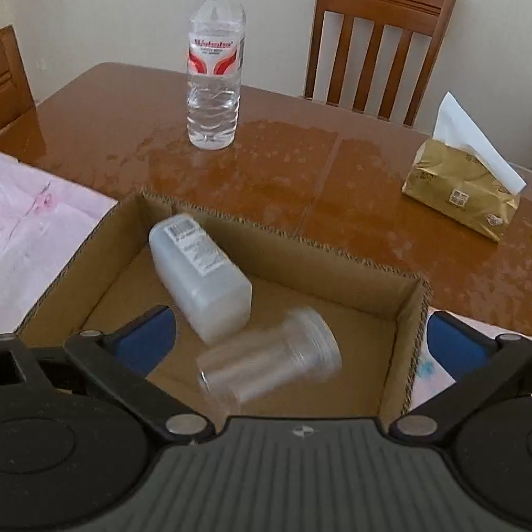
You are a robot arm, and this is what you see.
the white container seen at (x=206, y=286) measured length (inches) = 4
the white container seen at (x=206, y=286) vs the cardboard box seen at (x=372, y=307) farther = cardboard box
